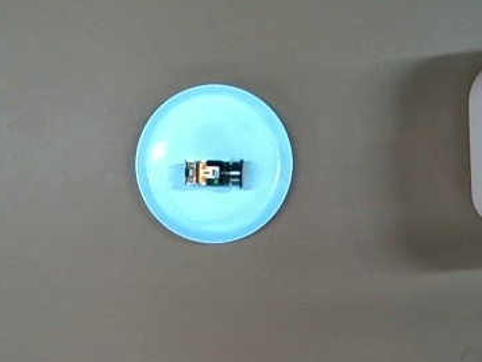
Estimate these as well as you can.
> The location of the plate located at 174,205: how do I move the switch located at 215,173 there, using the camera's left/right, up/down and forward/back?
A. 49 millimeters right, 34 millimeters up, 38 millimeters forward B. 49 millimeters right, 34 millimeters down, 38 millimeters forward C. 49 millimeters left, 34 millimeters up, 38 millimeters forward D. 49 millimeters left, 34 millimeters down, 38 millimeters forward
D.
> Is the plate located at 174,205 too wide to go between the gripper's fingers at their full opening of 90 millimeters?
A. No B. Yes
B.
